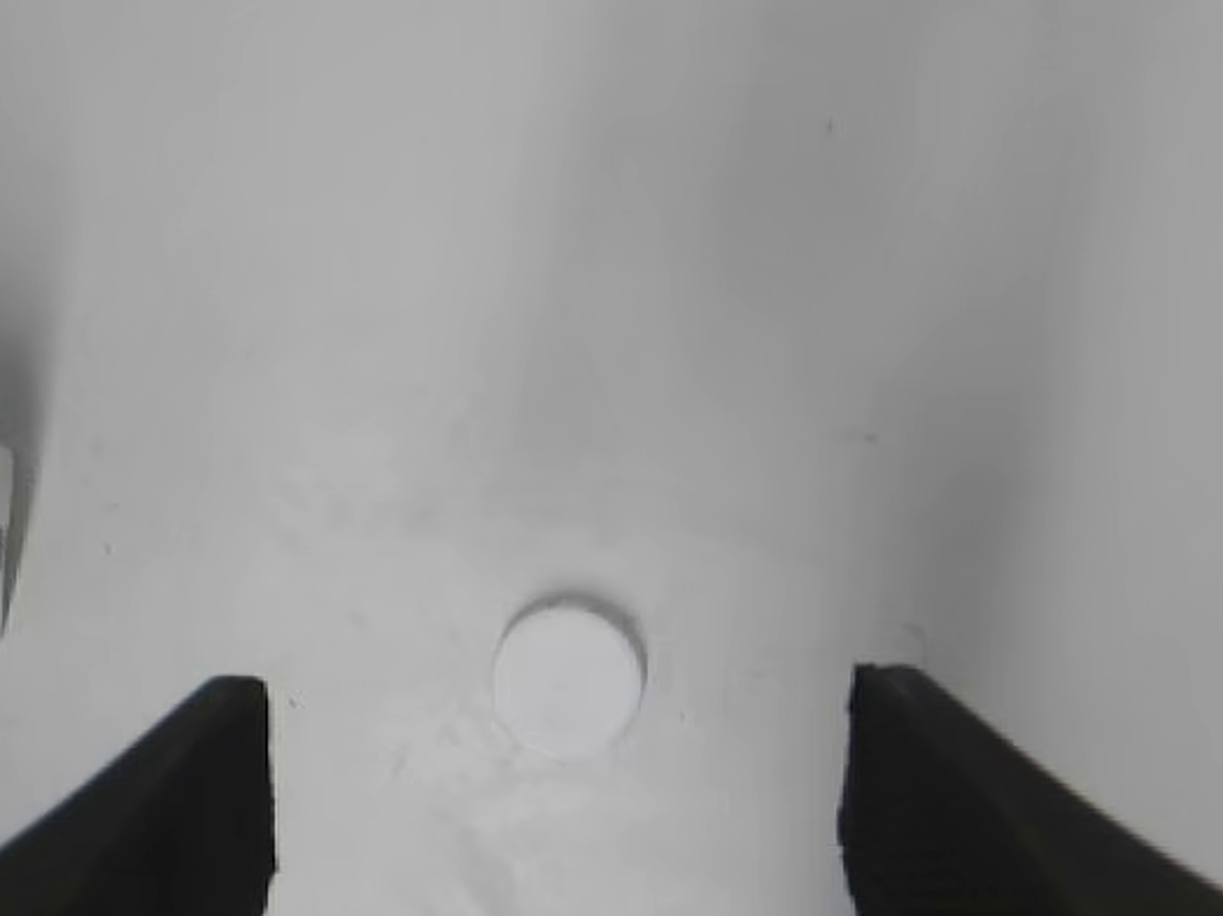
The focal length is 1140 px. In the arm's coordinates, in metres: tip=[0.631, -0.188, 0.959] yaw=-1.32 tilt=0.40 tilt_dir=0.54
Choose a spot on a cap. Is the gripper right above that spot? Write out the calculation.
Cap: pixel (555, 726)
Where the gripper would land: (627, 586)
Error right in the picture ≈ -0.019 m
Error up in the picture ≈ -0.037 m
Picture right, in the arm's axes = (cos(yaw), sin(yaw)) = (cos(-1.32), sin(-1.32)) = (0.248, -0.969)
Picture up, in the arm's axes = (-sin(yaw), cos(yaw)) = (0.969, 0.248)
Move = error right * picture right + error up * picture up = -0.019 * (0.248, -0.969) + (-0.037) * (0.969, 0.248) = (-0.041, 0.009) m
New position = tip + move = (0.631, -0.188) + (-0.041, 0.009) = (0.590, -0.179) m
Distance to move = sqrt((-0.041)^2 + 0.009^2) = 0.042 m
Lined up (within 0.02 m)? 0.042 >= 0.02, so no
